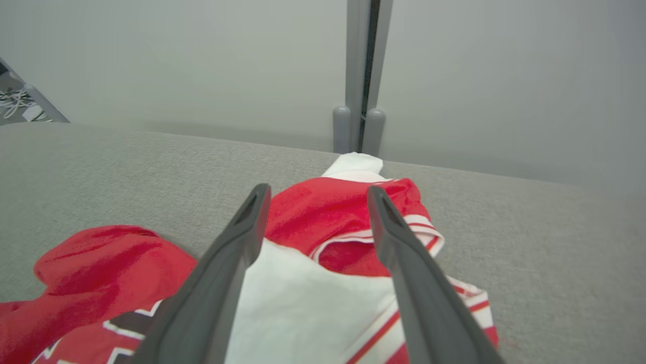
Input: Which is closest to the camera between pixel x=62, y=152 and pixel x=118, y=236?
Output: pixel x=118, y=236
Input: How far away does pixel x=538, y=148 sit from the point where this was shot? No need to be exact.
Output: 475 millimeters
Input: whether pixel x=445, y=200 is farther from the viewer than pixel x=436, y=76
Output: no
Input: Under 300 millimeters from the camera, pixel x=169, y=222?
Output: yes
